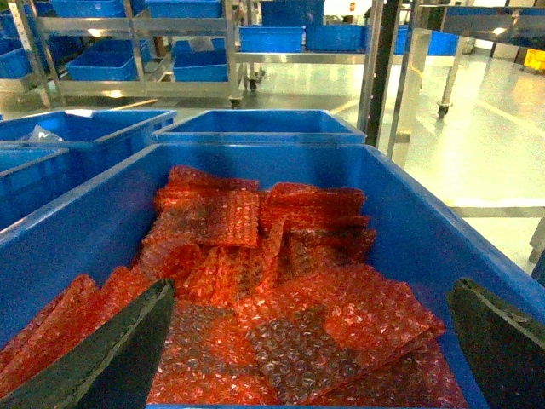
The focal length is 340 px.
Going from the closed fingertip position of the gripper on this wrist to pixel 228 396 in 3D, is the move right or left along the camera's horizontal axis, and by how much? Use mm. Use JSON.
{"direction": "left", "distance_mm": 41}

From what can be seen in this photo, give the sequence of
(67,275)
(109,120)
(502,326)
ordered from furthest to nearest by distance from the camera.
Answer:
1. (109,120)
2. (67,275)
3. (502,326)

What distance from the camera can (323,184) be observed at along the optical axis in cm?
57.6

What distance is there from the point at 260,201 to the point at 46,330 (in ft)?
0.97

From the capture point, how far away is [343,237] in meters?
0.46

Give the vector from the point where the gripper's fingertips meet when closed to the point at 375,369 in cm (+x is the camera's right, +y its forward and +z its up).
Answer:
(5.9, 13.9, -8.8)

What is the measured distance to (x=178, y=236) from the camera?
15.97 inches

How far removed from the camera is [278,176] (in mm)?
569

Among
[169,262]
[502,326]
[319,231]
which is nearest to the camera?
[502,326]

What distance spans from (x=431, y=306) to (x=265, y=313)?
14.3cm

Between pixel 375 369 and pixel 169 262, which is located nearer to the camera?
pixel 375 369

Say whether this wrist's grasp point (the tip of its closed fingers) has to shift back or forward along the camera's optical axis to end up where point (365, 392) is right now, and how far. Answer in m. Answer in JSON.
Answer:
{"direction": "forward", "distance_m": 0.124}

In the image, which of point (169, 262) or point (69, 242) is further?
point (169, 262)

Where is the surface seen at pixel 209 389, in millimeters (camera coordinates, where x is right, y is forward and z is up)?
(-44, 221, -116)

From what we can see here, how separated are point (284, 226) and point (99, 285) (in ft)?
0.74

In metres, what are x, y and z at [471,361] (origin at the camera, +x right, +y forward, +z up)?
(0.052, 0.091, -0.040)

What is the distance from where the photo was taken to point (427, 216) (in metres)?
0.31

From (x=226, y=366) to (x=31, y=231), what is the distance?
0.18 m

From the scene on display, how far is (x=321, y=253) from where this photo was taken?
1.419 feet

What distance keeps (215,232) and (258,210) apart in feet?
0.24

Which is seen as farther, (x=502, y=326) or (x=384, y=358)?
(x=384, y=358)

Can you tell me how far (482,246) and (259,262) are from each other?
0.22 meters

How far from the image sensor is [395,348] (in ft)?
0.80

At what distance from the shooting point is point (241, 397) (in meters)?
0.22

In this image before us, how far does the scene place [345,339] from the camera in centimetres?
25.4

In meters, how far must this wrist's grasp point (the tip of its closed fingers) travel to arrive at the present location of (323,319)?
0.18

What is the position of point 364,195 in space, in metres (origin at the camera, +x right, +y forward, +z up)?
(0.132, 0.521, 0.025)
